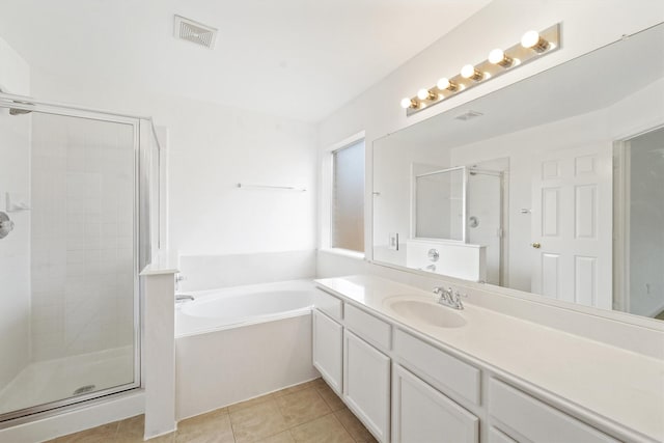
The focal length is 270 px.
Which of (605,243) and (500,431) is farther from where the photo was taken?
(605,243)

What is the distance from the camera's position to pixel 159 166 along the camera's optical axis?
2.44 metres

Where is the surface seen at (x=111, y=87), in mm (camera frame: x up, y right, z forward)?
(1136, -1871, 2264)

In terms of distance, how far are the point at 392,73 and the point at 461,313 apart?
178 centimetres

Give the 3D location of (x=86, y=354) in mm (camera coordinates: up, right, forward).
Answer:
(-1013, -1872, 2035)

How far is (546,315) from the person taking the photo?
1.18 metres

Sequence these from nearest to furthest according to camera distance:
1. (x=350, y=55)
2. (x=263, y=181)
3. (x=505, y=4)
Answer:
(x=505, y=4) < (x=350, y=55) < (x=263, y=181)

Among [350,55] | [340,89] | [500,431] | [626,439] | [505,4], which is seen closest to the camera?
[626,439]

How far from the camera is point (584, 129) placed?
110cm

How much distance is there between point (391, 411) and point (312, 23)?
7.03ft

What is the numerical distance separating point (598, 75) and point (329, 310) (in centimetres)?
179

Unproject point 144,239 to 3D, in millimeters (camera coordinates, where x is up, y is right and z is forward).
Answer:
(-129, -1369, 1950)

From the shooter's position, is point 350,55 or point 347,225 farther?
point 347,225

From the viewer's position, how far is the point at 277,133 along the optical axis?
299cm

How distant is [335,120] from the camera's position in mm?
2854

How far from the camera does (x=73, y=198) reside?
80.0 inches

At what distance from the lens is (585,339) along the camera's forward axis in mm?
1051

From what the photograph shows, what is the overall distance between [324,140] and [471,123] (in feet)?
6.02

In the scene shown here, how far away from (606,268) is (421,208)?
100 centimetres

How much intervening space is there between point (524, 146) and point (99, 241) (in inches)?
115

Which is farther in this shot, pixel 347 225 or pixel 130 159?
pixel 347 225

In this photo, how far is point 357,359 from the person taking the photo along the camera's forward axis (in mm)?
1524

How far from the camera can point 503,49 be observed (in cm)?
134
